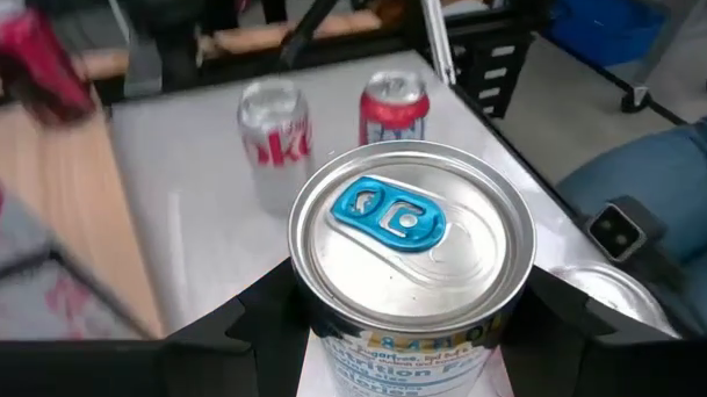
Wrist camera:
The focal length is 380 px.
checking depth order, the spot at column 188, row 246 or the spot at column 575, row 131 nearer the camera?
Comparing the spot at column 188, row 246 with the spot at column 575, row 131, the nearer to the camera is the spot at column 188, row 246.
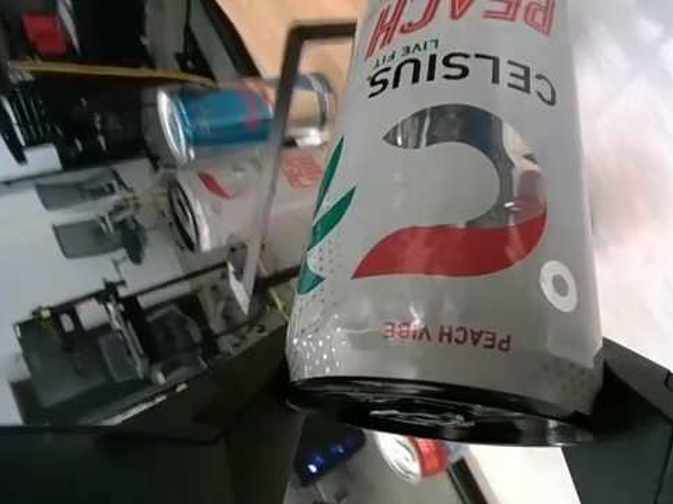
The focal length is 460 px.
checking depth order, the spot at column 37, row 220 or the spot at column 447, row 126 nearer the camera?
Comparing the spot at column 37, row 220 with the spot at column 447, row 126, the nearer to the camera is the spot at column 447, row 126.
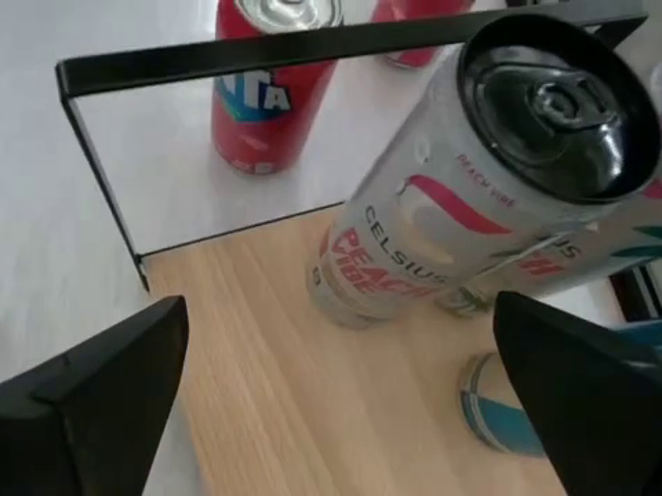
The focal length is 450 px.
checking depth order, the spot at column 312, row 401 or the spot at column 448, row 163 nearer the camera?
Comparing the spot at column 312, row 401 with the spot at column 448, row 163, the nearer to the camera is the spot at column 448, row 163.
